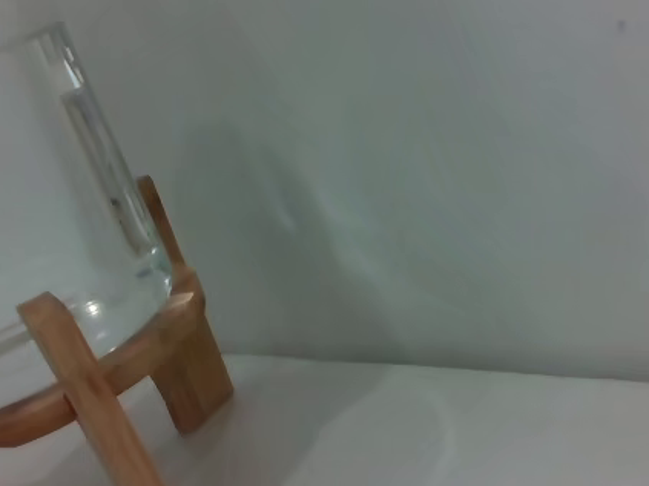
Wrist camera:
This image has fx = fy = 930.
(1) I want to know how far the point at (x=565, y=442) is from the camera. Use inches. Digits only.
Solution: 16.2
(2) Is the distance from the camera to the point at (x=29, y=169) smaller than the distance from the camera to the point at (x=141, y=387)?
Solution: yes
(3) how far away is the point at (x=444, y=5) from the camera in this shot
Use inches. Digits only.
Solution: 16.1
